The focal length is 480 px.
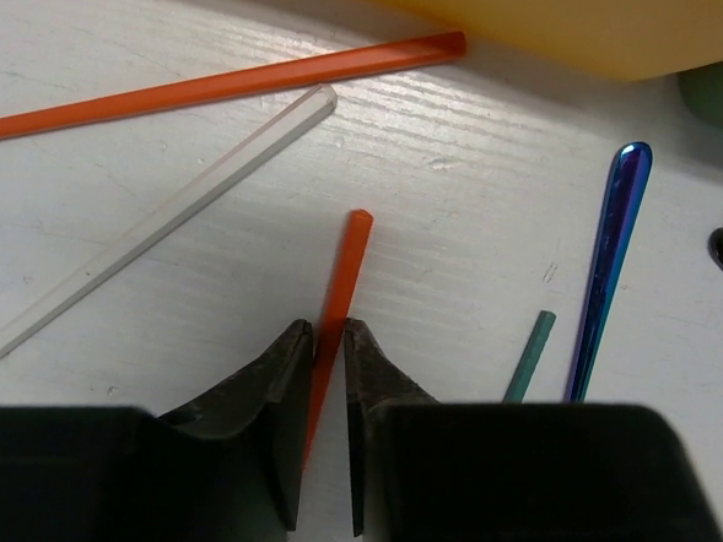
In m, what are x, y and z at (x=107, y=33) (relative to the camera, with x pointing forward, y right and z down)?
(0.127, -0.069, -0.064)

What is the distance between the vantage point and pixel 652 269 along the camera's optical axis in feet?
0.51

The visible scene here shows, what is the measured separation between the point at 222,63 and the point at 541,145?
9.5 centimetres

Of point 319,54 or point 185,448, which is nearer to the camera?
point 185,448

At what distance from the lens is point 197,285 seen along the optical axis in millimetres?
144

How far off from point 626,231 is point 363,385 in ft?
0.35

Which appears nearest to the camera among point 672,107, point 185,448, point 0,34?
point 185,448

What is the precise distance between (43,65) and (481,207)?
0.425ft

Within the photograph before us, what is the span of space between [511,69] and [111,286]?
0.13 meters

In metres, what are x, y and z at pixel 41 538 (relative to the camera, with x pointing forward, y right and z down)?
(0.028, -0.019, 0.016)

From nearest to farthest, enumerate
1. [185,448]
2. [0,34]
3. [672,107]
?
[185,448] < [0,34] < [672,107]

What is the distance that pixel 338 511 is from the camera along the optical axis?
165 mm

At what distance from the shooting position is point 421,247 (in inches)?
5.80

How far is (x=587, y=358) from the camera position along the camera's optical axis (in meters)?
0.16

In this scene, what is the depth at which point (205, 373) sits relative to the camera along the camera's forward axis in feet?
0.49

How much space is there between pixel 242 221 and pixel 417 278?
0.183ft

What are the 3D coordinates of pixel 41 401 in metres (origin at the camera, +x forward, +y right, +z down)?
(0.147, -0.101, 0.041)

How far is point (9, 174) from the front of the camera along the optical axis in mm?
132

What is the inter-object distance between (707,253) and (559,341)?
0.06 m

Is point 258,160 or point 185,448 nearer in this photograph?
point 185,448

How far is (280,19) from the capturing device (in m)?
0.13

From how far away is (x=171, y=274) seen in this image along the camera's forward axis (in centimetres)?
14.2
